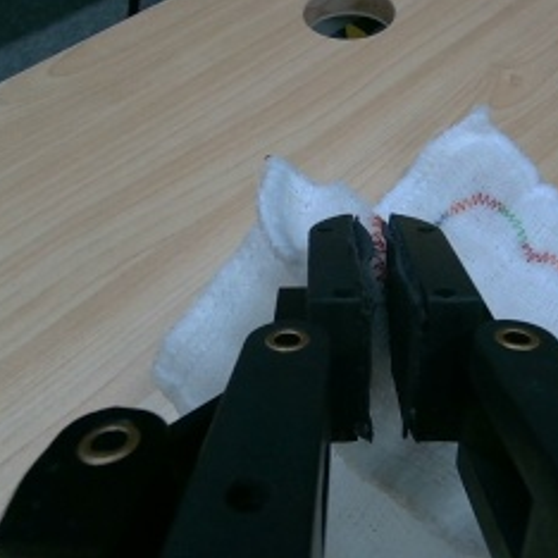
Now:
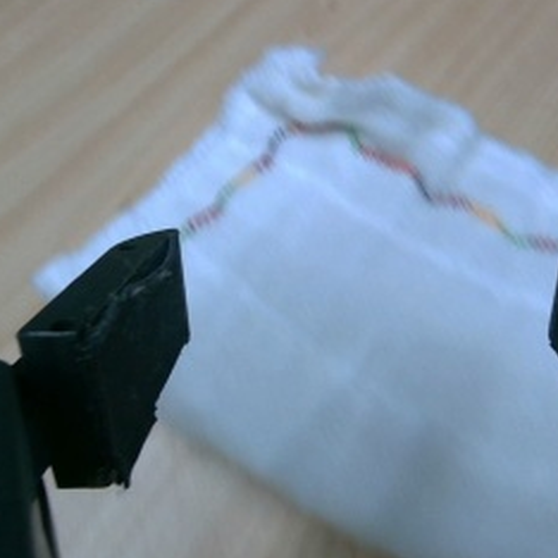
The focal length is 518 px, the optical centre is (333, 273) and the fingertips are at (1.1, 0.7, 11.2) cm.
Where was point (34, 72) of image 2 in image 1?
[212, 95]
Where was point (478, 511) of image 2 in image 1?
out of view
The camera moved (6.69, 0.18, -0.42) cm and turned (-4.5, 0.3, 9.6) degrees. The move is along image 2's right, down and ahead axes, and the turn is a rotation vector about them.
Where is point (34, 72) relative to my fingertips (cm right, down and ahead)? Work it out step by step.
Same point in image 1: (212, 95)
Lens distortion: small
Without the rotation = (212, 95) rotated by (4.5, -0.3, -9.6) degrees = (173, 72)
Disparity in x = 173 - 34 = 139 px
Pixels from centre = 173 - 333 = -160 px
Depth = (focal length * move right - pixels from centre * move ahead) / disparity = (518 * 6.69 - (-160) * (-0.42)) / 139 = (3465.42 - 67.2) / 139 = 3398.22 / 139 = 24.4 cm
Right of the camera: about -14.2 cm
Down from the camera: about -9.6 cm
Offset = (right, down, depth) - fingertips = (-14.2, -9.6, 24.4) - (1.1, 0.7, 11.2) = (-15.3, -10.3, 13.2) cm
Between the fingers? no
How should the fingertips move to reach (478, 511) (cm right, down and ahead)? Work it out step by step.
Same point in image 1: out of view, so can't triangulate
Depth by eye: about 14.0 cm
Right of the camera = (x - centre x) * depth / focal length = (478 - 333) * 14.0 / 518 = 3.9 cm
Down from the camera = (y - centre y) * depth / focal length = (511 - 273) * 14.0 / 518 = 6.4 cm
Offset = (right, down, depth) - fingertips = (3.9, 6.4, 14.0) - (1.1, 0.7, 11.2) = (2.8, 5.7, 2.8) cm
Between the fingers? no
